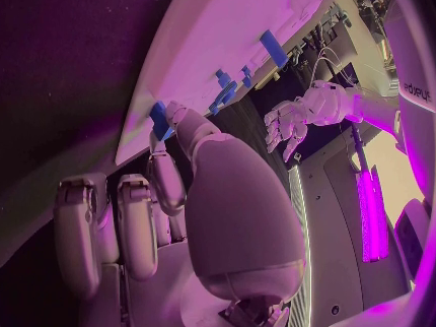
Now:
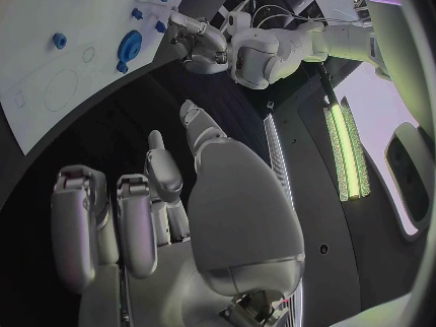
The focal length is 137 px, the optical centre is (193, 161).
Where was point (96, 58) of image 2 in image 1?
[207, 96]
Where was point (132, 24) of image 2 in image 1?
[236, 76]
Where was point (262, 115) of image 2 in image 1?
[287, 165]
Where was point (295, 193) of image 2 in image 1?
[314, 250]
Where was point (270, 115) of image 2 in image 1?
[295, 166]
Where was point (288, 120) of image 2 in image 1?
[314, 175]
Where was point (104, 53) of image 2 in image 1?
[212, 94]
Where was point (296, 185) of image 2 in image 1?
[315, 242]
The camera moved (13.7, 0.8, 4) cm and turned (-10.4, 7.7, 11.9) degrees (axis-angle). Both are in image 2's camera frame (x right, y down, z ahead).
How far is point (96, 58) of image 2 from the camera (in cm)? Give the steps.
Match in image 1: (207, 96)
Lens distortion: too large to triangulate
Depth by eye: about 17.4 cm
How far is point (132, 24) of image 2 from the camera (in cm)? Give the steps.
Match in image 1: (236, 76)
Lens distortion: too large to triangulate
Depth by eye: about 19.4 cm
